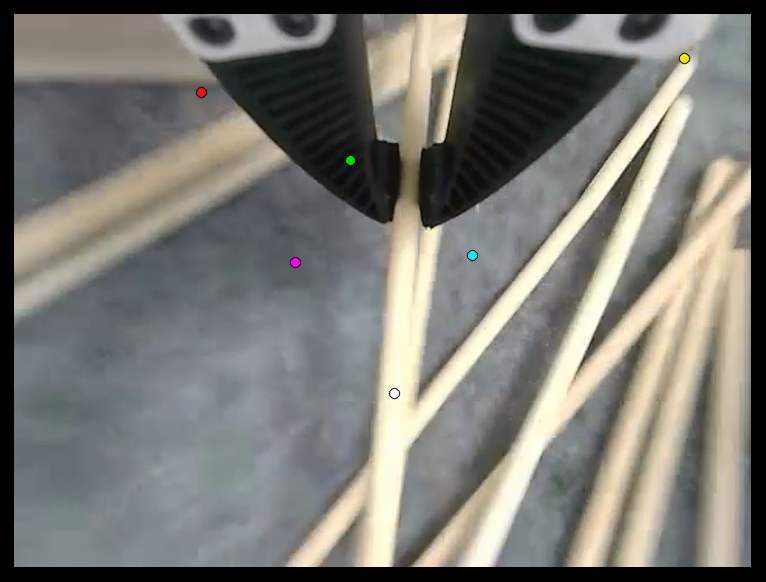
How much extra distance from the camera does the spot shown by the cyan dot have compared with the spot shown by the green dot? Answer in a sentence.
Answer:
The spot shown by the cyan dot is 5.0 centimeters farther back.
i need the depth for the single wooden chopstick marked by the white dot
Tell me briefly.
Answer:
Roughly 11.8 centimeters from the viewpoint.
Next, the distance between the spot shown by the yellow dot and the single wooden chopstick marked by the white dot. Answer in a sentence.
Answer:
I get 14.7 centimeters.
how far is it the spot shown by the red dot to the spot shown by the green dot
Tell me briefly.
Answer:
roughly 10.5 centimeters
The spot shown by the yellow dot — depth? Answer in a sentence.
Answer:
The spot shown by the yellow dot sits about 16.8 centimeters away.
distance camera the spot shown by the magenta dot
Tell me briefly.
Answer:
About 16.5 centimeters.
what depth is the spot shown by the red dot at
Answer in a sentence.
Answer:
I'd estimate 18.6 centimeters.
